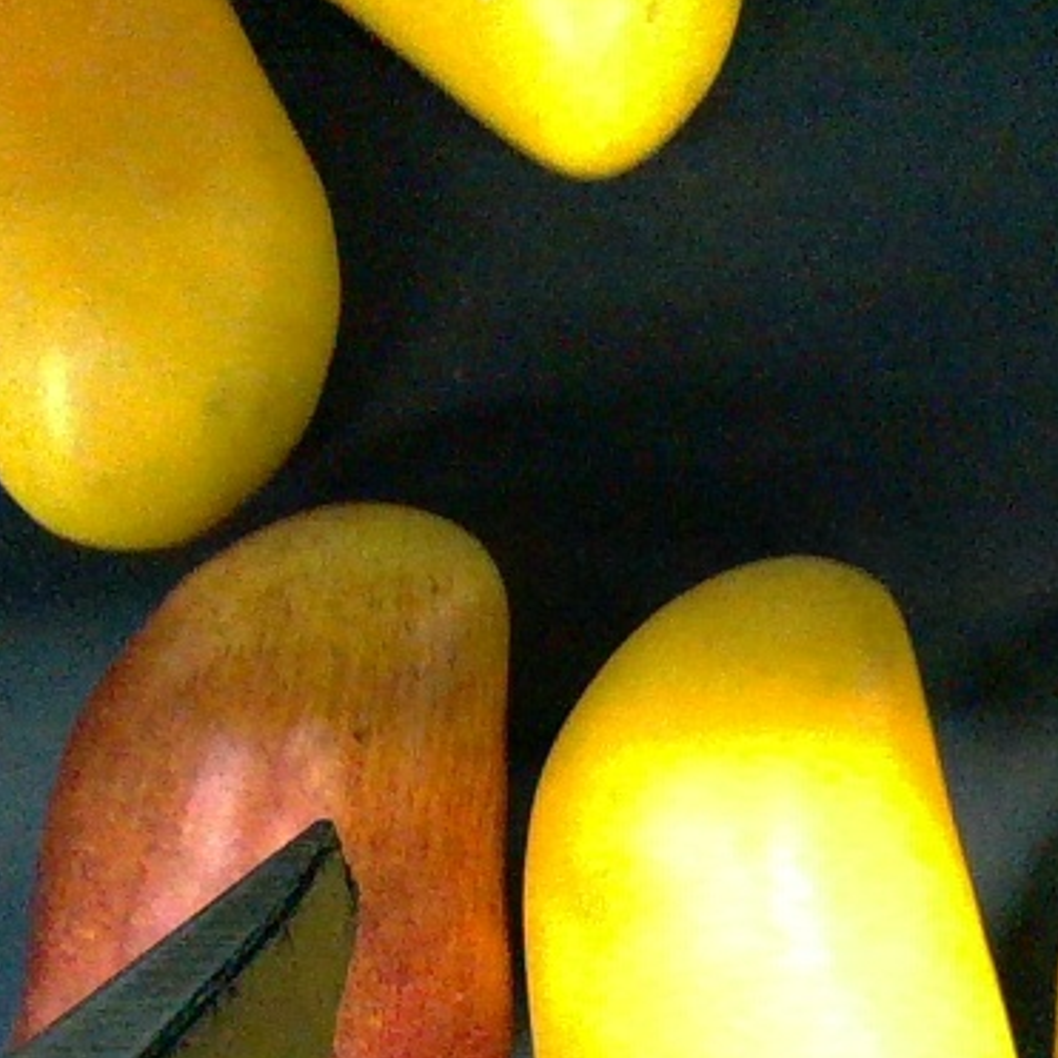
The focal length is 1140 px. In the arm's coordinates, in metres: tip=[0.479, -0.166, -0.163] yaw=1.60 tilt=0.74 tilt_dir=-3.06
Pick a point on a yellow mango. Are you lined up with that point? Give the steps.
Yellow mango: at (757, 931)
Spot straight below the gripper: (778, 852)
Error right in the image ≈ -0.002 m
Error up in the image ≈ -0.009 m
Image right, in the arm's axes = (cos(yaw), sin(yaw)) = (cos(1.60), sin(1.60)) = (-0.029, 1.000)
Image up, in the arm's axes = (-sin(yaw), cos(yaw)) = (-1.000, -0.029)
Move = error right * image right + error up * image up = -0.002 * (-0.029, 1.000) + (-0.009) * (-1.000, -0.029) = (0.009, -0.002) m
New position = tip + move = (0.479, -0.166) + (0.009, -0.002) = (0.488, -0.168) m
Distance to move = sqrt(0.009^2 + (-0.002)^2) = 0.009 m
Lined up (within 0.02 m)? 0.009 < 0.02, so yes
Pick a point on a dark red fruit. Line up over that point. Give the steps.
Dark red fruit: at (303, 788)
Spot straight below the gripper: (778, 852)
Error right in the image ≈ -0.057 m
Error up in the image ≈ 0.007 m
Image right, in the arm's axes = (cos(yaw), sin(yaw)) = (cos(1.60), sin(1.60)) = (-0.029, 1.000)
Image up, in the arm's axes = (-sin(yaw), cos(yaw)) = (-1.000, -0.029)
Move = error right * image right + error up * image up = -0.057 * (-0.029, 1.000) + 0.007 * (-1.000, -0.029) = (-0.005, -0.057) m
New position = tip + move = (0.479, -0.166) + (-0.005, -0.057) = (0.474, -0.223) m
Distance to move = sqrt((-0.005)^2 + (-0.057)^2) = 0.057 m
Lined up before the move (within 0.02 m)? 0.057 >= 0.02, so no
